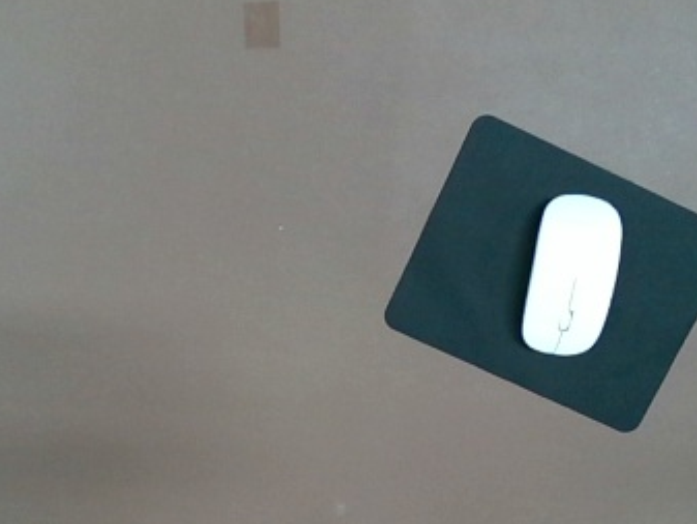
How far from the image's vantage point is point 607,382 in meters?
0.60

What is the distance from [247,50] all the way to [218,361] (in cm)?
22.1

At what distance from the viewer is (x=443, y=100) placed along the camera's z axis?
57.9cm

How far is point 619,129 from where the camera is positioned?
0.58m

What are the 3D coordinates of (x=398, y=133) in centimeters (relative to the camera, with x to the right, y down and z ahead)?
(3.4, -8.9, 58.0)

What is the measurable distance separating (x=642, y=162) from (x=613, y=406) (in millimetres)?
178

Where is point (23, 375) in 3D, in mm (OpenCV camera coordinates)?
(-243, 85, 581)

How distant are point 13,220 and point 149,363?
0.14 m

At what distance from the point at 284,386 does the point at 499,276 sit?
0.577ft

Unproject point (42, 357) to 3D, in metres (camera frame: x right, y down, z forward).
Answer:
(-0.228, 0.071, 0.580)

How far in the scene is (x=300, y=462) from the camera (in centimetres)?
59.3

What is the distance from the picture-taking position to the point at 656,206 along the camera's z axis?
0.59 m

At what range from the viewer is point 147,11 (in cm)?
56.7

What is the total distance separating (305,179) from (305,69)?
0.07 m

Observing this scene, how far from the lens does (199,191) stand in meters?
0.58

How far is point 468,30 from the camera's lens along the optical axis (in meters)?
0.58

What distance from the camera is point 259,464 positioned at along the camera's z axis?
0.59 metres

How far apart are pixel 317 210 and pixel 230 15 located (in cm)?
14.6
